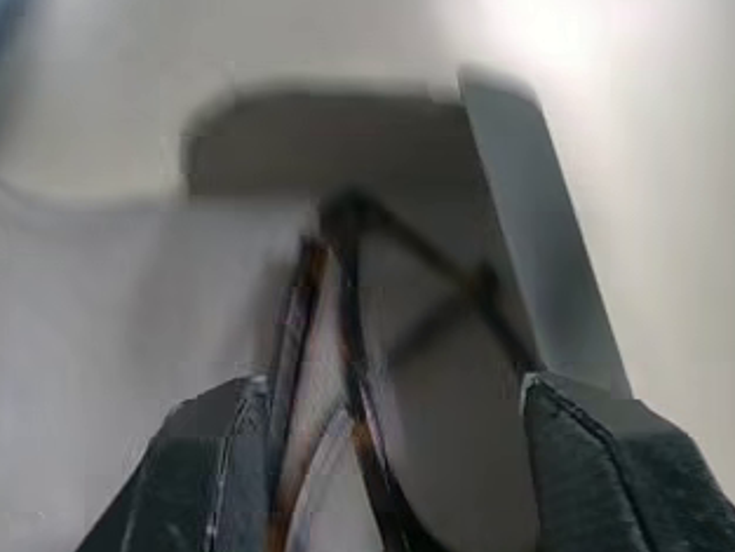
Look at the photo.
| camera proximity the spot at (360,388) vs the spot at (700,83) | spot at (360,388) |
| camera proximity the spot at (127,541) vs the spot at (76,17) | spot at (127,541) |
| camera proximity the spot at (599,76) vs the spot at (499,158) | spot at (499,158) |
| range to the spot at (705,539) (inches) | 2.7 |
